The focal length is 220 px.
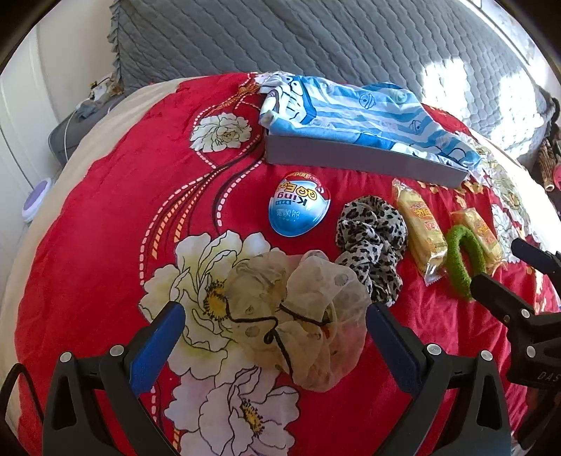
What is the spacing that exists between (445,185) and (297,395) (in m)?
0.278

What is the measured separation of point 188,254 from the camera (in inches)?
6.31

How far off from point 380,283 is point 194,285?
0.424 ft

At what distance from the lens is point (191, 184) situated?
0.198 m

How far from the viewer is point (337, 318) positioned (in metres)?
0.108

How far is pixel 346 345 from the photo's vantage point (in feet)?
0.345

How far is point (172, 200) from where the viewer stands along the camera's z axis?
188mm

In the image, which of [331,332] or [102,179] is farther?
[102,179]

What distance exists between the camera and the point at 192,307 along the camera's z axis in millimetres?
139

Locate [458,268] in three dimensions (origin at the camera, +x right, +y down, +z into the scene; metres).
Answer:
(0.158, 0.025, 0.137)

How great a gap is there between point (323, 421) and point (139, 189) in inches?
10.52

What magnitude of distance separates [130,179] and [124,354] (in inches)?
8.53

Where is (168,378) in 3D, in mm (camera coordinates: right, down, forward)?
(-72, 93, 111)

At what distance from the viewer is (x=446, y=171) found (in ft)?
0.629

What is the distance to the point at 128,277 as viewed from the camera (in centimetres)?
14.7

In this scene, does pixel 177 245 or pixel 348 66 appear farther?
pixel 348 66

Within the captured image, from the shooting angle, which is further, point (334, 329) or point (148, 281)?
point (148, 281)
